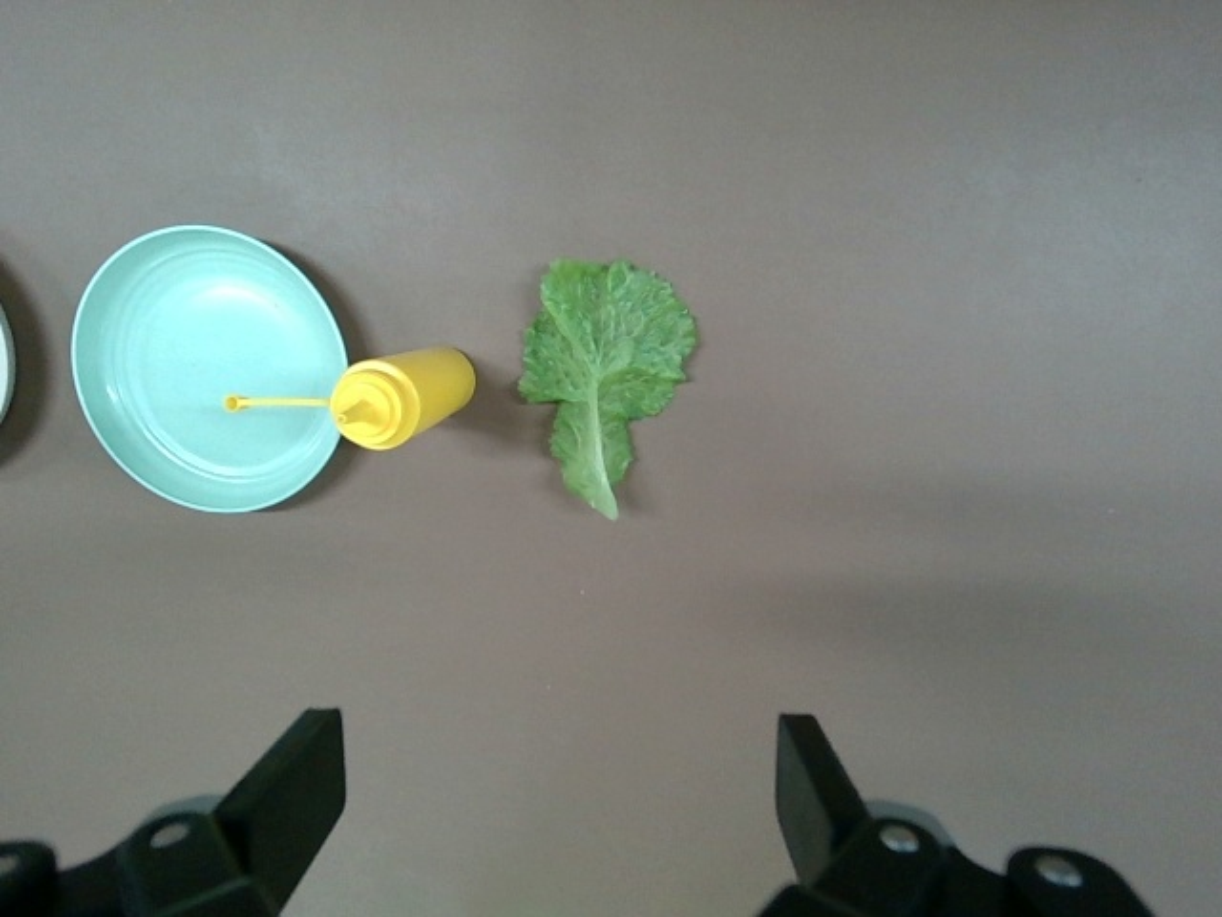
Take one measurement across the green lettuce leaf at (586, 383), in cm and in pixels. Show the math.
Physical span ≈ 13.9 cm
Opposite edges: (552, 453), (643, 269)
Span in the image = √((643 - 552)² + (453 - 269)²) = 205 px
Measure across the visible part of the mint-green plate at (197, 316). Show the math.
Physical span ≈ 19.7 cm
Opposite edges: (210, 228), (210, 511)
Span in the image = 511 - 228 = 283 px
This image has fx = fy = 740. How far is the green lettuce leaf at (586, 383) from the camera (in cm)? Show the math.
Distance = focal length × physical span / span in the image = 740 × 13.9 / 205 = 50.2 cm
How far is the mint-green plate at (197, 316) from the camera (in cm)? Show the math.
Distance = focal length × physical span / span in the image = 740 × 19.7 / 283 = 51.5 cm
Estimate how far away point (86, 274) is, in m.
0.525
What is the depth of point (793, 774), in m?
0.133
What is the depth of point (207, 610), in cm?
57.4
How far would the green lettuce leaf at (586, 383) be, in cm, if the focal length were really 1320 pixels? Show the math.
Distance = focal length × physical span / span in the image = 1320 × 13.9 / 205 = 89.5 cm
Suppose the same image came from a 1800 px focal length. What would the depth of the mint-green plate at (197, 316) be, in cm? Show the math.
Distance = focal length × physical span / span in the image = 1800 × 19.7 / 283 = 125.3 cm
